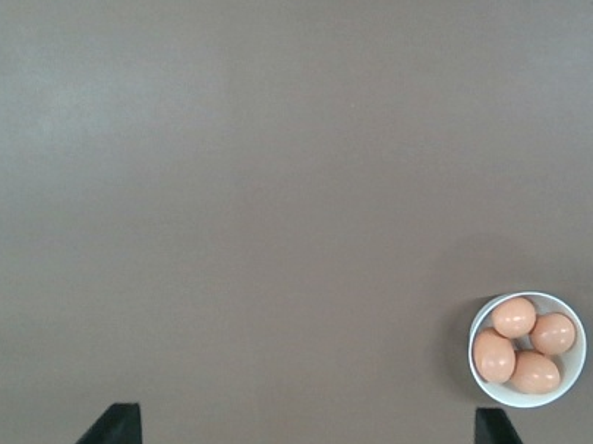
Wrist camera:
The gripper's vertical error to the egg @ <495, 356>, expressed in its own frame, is 127 millimetres down.
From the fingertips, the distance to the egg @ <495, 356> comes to 432 millimetres.
